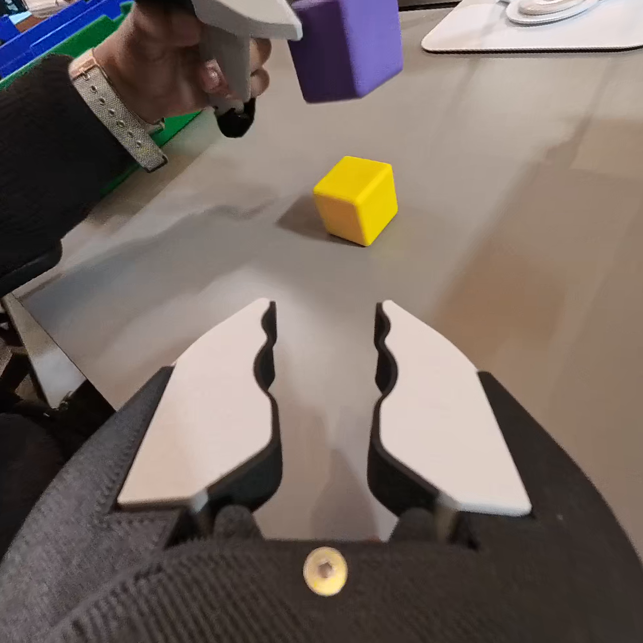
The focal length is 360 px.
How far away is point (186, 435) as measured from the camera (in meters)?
0.07

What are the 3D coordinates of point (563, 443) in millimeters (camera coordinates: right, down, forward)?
(108, 55, 157)

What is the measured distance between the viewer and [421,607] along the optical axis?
46mm

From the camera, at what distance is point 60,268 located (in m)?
0.37

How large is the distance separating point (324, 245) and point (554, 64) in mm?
271

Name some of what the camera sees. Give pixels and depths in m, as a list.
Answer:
- purple cube [346, 36]: 0.161 m
- yellow cube [355, 200]: 0.229 m

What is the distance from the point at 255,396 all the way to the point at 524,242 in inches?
8.26

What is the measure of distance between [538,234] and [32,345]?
987mm

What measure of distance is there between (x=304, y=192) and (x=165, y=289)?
14.7cm

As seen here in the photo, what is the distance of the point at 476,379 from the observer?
9.1 cm

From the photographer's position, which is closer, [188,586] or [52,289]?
[188,586]

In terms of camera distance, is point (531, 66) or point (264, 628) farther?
point (531, 66)

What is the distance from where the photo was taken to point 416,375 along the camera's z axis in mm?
92

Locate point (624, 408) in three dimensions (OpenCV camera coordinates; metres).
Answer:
(0.136, 0.040, 0.158)

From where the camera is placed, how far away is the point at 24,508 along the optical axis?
206mm

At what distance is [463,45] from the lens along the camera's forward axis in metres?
0.38

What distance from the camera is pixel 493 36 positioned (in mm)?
370

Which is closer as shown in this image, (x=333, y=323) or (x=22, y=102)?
(x=333, y=323)
